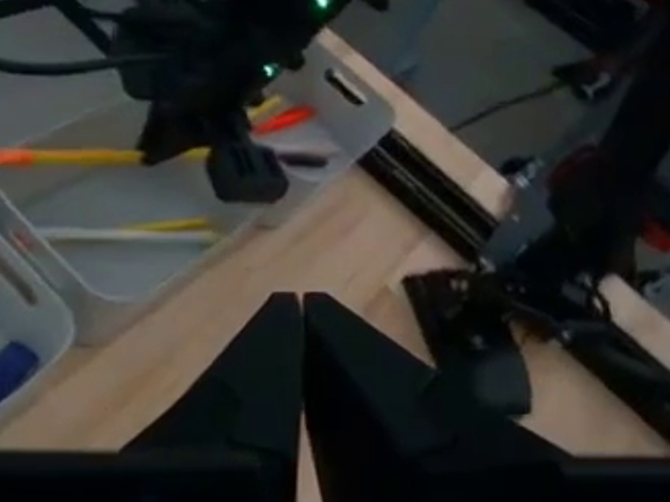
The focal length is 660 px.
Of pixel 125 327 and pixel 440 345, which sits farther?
pixel 440 345

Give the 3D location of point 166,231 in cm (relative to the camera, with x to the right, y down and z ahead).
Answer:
(-14.3, -1.6, 54.7)

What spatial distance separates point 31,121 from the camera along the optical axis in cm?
159.5

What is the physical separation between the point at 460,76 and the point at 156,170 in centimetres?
240.6

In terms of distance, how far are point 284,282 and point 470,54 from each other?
8.606 ft

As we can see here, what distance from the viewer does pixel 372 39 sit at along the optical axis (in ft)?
8.63

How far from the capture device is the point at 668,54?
0.50 m

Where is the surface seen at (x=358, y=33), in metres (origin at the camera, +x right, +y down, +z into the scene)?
(0.088, -0.861, 2.606)

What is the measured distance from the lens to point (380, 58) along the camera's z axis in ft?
8.38

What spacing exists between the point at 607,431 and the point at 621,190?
24.6cm

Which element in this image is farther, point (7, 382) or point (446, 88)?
point (446, 88)

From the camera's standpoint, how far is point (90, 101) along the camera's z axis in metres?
1.74

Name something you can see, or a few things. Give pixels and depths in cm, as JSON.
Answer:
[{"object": "pencil", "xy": [103, 160], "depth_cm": 49.4}]

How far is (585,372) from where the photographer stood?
0.73 meters

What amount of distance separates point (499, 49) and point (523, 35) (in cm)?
34.9

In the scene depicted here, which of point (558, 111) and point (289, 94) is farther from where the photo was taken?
point (558, 111)

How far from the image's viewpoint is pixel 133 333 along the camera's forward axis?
1.590 feet

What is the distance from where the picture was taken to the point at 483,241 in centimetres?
74.2
